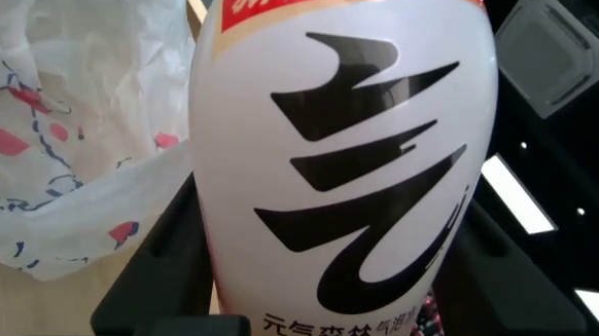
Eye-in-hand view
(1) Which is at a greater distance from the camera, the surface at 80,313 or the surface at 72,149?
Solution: The surface at 72,149
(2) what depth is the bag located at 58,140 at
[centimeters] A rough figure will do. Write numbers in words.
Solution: Twenty-six centimetres
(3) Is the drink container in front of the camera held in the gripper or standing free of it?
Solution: It is held between the dark jaws of the gripper.
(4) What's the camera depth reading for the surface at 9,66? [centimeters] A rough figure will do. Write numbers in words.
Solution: Twenty-six centimetres
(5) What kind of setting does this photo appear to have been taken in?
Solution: Indoors, under bright ceiling lights
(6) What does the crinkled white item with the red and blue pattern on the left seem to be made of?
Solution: Thin plastic
